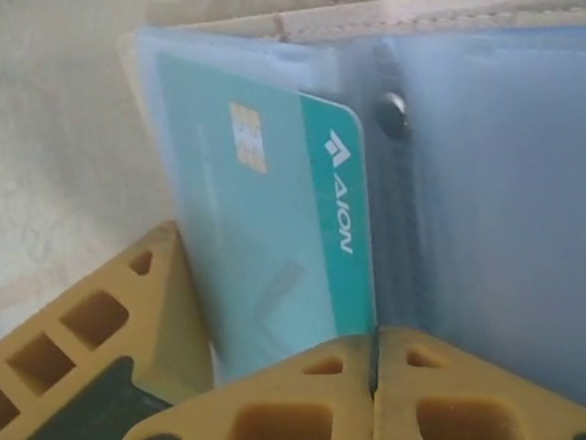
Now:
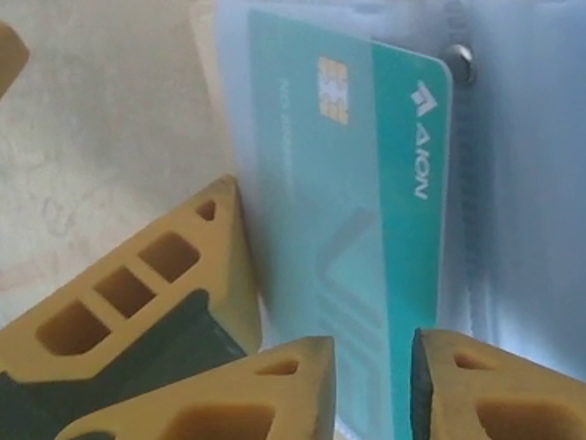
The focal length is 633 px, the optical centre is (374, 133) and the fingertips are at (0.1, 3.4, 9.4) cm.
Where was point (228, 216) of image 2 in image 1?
[164, 268]
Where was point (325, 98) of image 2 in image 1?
[241, 145]
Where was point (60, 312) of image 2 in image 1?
out of view
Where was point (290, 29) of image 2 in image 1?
[201, 74]
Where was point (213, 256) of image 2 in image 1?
[143, 316]
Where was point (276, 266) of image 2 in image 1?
[221, 313]
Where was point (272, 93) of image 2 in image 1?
[191, 139]
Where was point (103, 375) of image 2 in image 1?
out of view
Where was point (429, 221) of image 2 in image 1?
[357, 275]
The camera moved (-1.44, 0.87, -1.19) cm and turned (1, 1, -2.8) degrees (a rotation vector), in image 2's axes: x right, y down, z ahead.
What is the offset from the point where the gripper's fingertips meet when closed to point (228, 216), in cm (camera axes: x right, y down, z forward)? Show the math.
Same point in image 1: (164, 268)
Lens distortion: small
Without the rotation = (164, 268) rotated by (-1, -1, 2.8) degrees = (144, 270)
Shift in x = 144 - 228 = -84 px
Pixels from centre = 144 - 374 = -230 px
Depth = (focal length * move right - pixels from centre * move ahead) / shift = (633 * (-1.44) - (-230) * (-1.19)) / (-84) = (-911.52 - 273.7) / (-84) = -1185.22 / (-84) = 14.1 cm
Right of the camera = (x - centre x) * depth / focal length = (228 - 374) * 14.1 / 633 = -3.3 cm
Down from the camera = (y - centre y) * depth / focal length = (216 - 133) * 14.1 / 633 = 1.8 cm
From the fingertips = (right, down, depth) - fingertips = (-3.3, 1.8, 14.1) - (0.1, 3.4, 9.4) = (-3.4, -1.6, 4.7) cm
Between the fingers? no
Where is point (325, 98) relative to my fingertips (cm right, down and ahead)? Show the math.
Same point in image 1: (241, 145)
Lens distortion: small
Without the rotation = (241, 145) rotated by (-1, -1, 2.8) degrees = (229, 149)
Shift in x = 229 - 325 = -96 px
Pixels from centre = 229 - 374 = -145 px
Depth = (focal length * move right - pixels from centre * move ahead) / shift = (633 * (-1.44) - (-145) * (-1.19)) / (-96) = (-911.52 - 172.55) / (-96) = -1084.07 / (-96) = 11.3 cm
Right of the camera = (x - centre x) * depth / focal length = (325 - 374) * 11.3 / 633 = -0.9 cm
Down from the camera = (y - centre y) * depth / focal length = (98 - 133) * 11.3 / 633 = -0.6 cm
From the fingertips = (right, down, depth) - fingertips = (-0.9, -0.6, 11.3) - (0.1, 3.4, 9.4) = (-1.0, -4.0, 1.9) cm
Between the fingers? no
